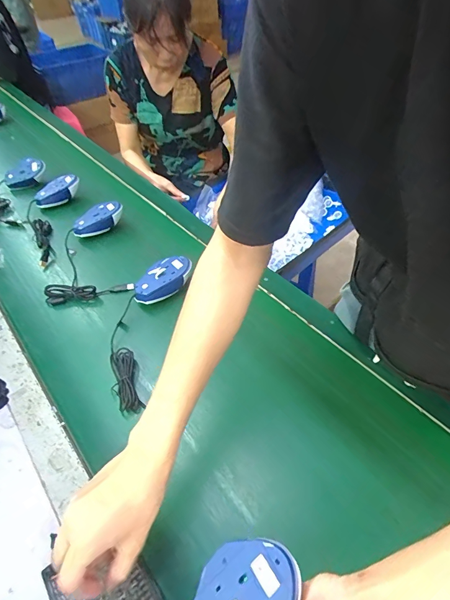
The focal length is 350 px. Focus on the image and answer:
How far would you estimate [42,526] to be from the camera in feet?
1.376

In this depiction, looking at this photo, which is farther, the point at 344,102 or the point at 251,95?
the point at 251,95

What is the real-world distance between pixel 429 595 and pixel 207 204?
3.486 feet

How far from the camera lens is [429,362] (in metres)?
0.390

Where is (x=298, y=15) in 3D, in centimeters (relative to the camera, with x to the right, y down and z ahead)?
(4.3, -16.8, 20.4)

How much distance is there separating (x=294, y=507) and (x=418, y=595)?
0.273m

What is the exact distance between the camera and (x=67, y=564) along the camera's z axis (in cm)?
29.3

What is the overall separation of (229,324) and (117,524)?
213 mm

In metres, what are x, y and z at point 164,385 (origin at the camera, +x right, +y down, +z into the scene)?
(-0.064, 0.089, 0.363)

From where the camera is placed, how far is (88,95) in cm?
209.4

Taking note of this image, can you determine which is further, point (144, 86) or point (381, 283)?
point (144, 86)

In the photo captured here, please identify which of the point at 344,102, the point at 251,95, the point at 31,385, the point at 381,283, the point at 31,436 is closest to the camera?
the point at 344,102

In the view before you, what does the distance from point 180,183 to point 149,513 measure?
1.121 m

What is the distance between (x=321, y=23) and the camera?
0.664 feet

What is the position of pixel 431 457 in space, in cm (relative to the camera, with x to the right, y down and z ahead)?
(28.5, 21.7, 48.1)

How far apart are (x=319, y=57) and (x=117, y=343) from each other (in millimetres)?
495

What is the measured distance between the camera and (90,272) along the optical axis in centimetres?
76.2

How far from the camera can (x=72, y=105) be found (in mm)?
1881

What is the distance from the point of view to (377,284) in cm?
45.0

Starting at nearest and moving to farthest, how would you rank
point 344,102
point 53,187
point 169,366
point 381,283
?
point 344,102 → point 169,366 → point 381,283 → point 53,187

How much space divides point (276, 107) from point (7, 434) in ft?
1.751

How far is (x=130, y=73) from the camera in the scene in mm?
1024
